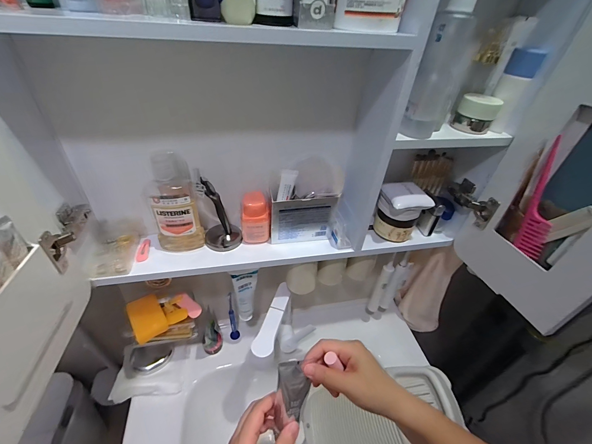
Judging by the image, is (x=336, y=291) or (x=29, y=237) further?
(x=336, y=291)

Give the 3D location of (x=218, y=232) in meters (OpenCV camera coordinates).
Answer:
(-0.159, 0.021, 0.555)

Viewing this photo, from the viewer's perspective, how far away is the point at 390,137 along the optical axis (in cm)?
39.3

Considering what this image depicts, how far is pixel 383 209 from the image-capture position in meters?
0.529

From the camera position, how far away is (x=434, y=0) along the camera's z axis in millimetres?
292

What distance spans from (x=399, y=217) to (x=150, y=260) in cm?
44.5

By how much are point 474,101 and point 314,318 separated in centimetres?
62.8

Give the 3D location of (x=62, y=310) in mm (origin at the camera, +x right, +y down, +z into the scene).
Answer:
(-300, 114, 348)

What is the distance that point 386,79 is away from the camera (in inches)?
14.84

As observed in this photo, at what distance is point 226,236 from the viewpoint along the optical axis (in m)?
0.514

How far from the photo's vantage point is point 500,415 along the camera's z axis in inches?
39.14

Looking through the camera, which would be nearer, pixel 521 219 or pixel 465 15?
pixel 465 15

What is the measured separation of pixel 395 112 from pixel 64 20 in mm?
383

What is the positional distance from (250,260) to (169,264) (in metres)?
0.140

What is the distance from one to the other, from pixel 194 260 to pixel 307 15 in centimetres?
40.2

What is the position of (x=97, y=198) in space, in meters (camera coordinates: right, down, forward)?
(-0.330, -0.038, 0.448)

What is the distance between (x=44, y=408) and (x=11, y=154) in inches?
38.20

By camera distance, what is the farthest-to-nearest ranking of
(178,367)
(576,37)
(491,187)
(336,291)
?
(336,291), (178,367), (491,187), (576,37)

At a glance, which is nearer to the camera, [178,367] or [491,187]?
[491,187]

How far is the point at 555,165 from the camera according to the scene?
1.292 feet

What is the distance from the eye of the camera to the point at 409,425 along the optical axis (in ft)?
1.060

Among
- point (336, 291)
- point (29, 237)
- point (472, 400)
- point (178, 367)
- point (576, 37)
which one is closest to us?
point (29, 237)

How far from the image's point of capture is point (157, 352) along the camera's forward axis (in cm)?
71.2
